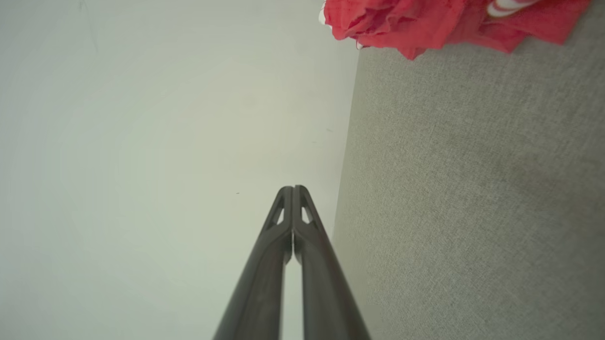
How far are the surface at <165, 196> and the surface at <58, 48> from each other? 35.6cm
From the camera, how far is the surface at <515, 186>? 13.3cm
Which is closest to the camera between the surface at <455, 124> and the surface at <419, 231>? the surface at <455, 124>
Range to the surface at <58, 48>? 44.8cm
